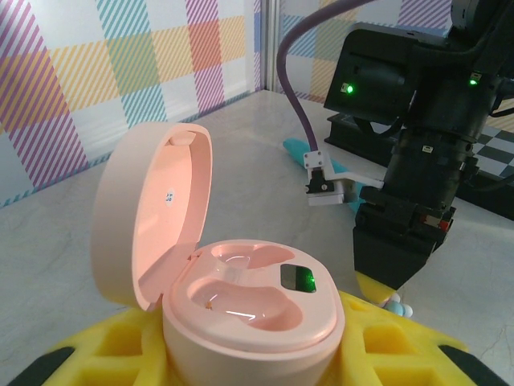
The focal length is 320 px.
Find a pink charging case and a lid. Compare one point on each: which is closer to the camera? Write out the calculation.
Pink charging case: pixel (254, 315), depth ~ 7.1 cm
Lid: pixel (154, 189), depth ~ 9.2 cm
Comparison: 7.1 < 9.2
Answer: pink charging case
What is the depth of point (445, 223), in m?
0.232
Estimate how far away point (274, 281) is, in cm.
7.9
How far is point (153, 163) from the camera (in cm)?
6.6
